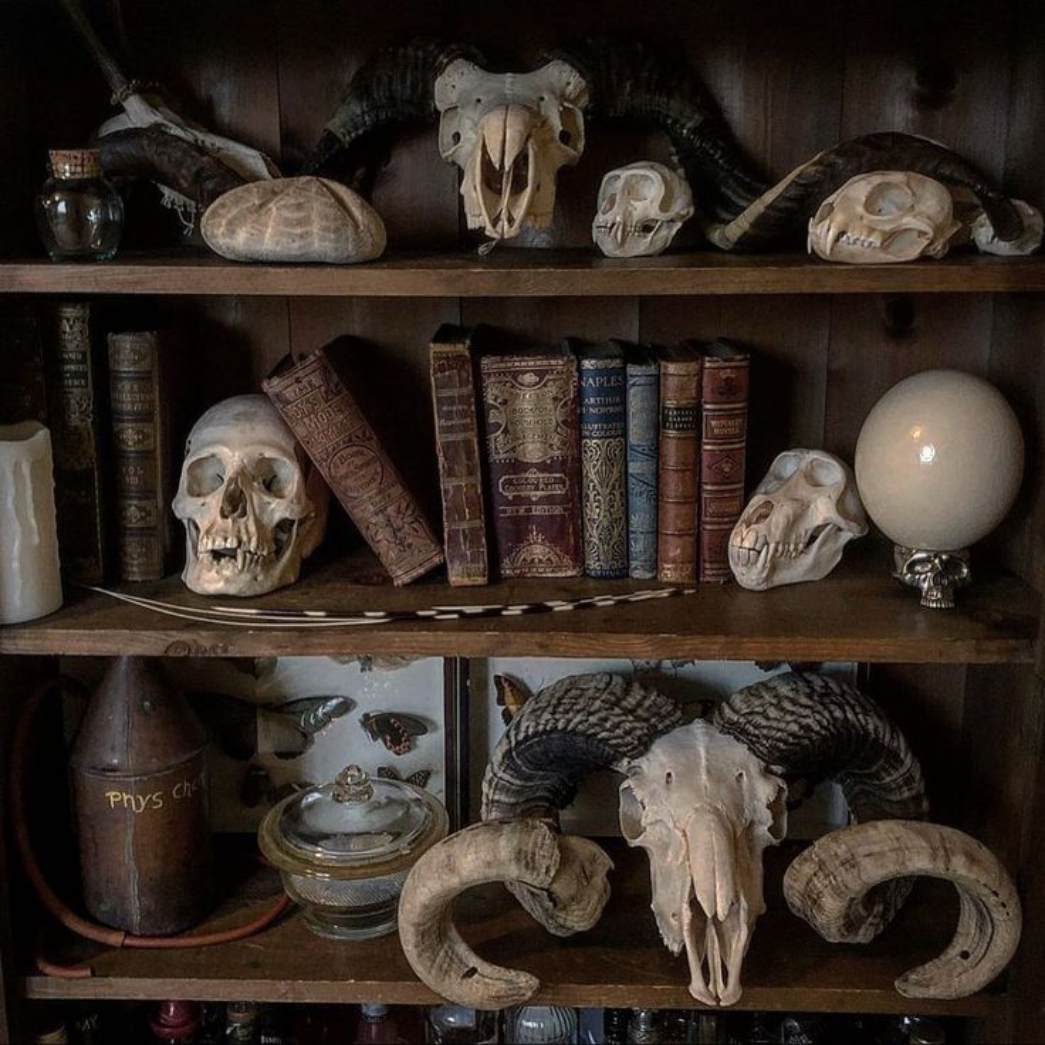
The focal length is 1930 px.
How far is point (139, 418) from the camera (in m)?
1.630
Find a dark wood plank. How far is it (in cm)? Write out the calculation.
Location: (550, 956)
Opposite edges: (24, 984), (997, 998)
Size in the image = √((997 - 24)² + (998 - 984)²) = 973 px
Physical size ≈ 83.8 cm
Distance = focal length × physical size / size in the image = 1930 × 83.8 / 973 = 166.2 cm
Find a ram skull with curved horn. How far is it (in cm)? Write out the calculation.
Location: (659, 811)
Opposite edges: (399, 913), (898, 730)
Size in the image = √((898 - 399)² + (913 - 730)²) = 531 px
Physical size ≈ 44.4 cm
Distance = focal length × physical size / size in the image = 1930 × 44.4 / 531 = 161.4 cm
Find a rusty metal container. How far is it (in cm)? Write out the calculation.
Location: (141, 802)
Opposite edges: (132, 658), (152, 933)
Size in the image = √((152 - 132)² + (933 - 658)²) = 276 px
Physical size ≈ 23.8 cm
Distance = focal length × physical size / size in the image = 1930 × 23.8 / 276 = 166.4 cm
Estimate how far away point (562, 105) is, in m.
1.597
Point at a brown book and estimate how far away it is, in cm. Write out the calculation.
Location: (78, 443)
Opposite edges: (73, 301), (84, 582)
Size in the image = √((84 - 73)² + (582 - 301)²) = 281 px
Physical size ≈ 23.7 cm
Distance = focal length × physical size / size in the image = 1930 × 23.7 / 281 = 162.8 cm
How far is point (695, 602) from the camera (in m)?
1.619
